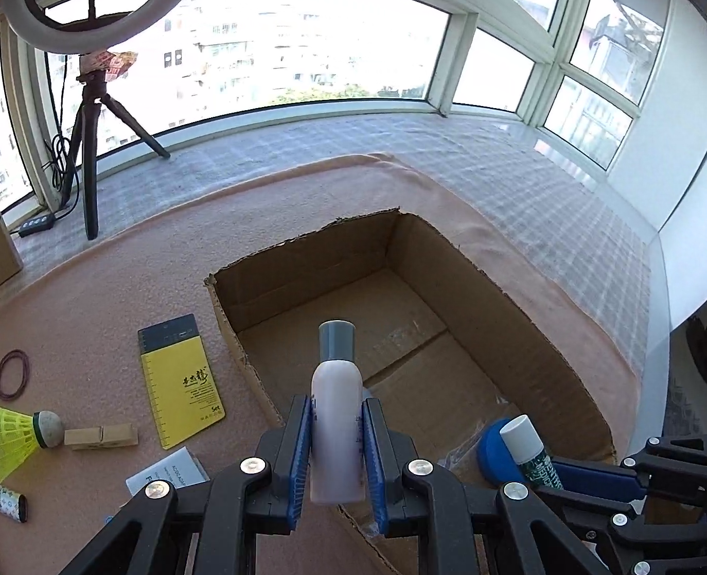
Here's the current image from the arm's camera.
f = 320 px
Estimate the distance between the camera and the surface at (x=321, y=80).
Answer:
21.7 in.
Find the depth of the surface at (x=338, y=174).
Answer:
15.9 in.
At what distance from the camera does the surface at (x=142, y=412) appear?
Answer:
6.6 in.
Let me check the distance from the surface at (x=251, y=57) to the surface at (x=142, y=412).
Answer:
21.9 in.
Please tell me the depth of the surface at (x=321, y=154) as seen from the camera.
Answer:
17.7 in.
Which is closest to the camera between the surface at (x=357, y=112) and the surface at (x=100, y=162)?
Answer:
The surface at (x=100, y=162).
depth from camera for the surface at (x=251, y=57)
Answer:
16.9 in.
